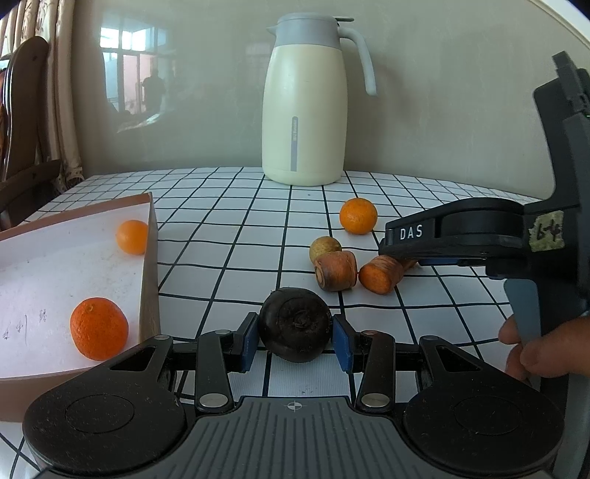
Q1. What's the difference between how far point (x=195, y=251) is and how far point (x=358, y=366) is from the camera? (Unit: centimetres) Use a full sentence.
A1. Along the optical axis, point (x=195, y=251) is offset behind point (x=358, y=366) by 15.0 cm.

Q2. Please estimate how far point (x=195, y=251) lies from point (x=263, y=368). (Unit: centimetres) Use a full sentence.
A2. The distance separating point (x=195, y=251) and point (x=263, y=368) is roughly 14.3 cm.

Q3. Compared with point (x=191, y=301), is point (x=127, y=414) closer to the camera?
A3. Yep

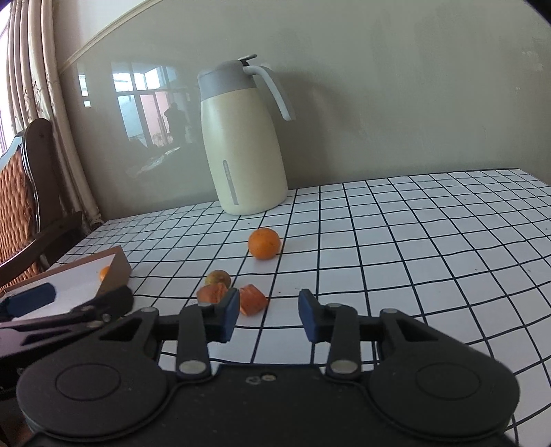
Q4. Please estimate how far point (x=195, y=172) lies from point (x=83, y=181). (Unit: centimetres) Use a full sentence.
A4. The distance separating point (x=195, y=172) and point (x=83, y=181) is roughly 40.0 cm.

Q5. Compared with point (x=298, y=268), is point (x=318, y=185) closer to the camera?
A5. Nope

